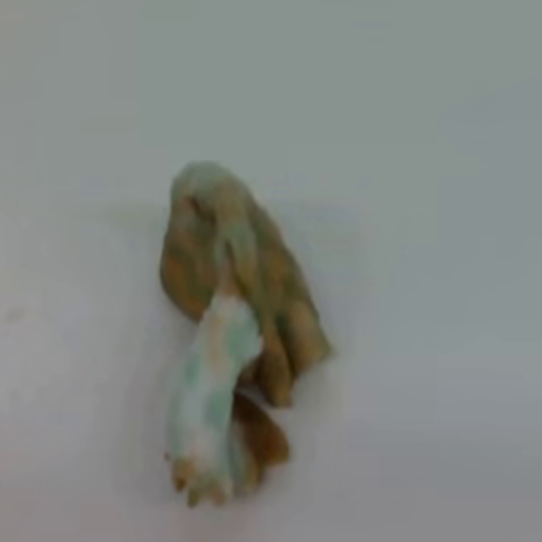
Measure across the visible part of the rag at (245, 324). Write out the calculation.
Physical size ≈ 9.8 cm
Endpoints: (241, 180), (251, 489)
Size in the image = √((251 - 241)² + (489 - 180)²) = 309 px
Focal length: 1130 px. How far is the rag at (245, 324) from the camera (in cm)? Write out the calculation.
Distance = focal length × physical size / size in the image = 1130 × 9.8 / 309 = 35.8 cm
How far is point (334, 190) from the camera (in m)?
0.441
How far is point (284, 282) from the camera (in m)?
0.364
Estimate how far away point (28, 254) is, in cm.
40.7
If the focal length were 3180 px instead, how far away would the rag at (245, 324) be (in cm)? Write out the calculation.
Distance = focal length × physical size / size in the image = 3180 × 9.8 / 309 = 100.9 cm
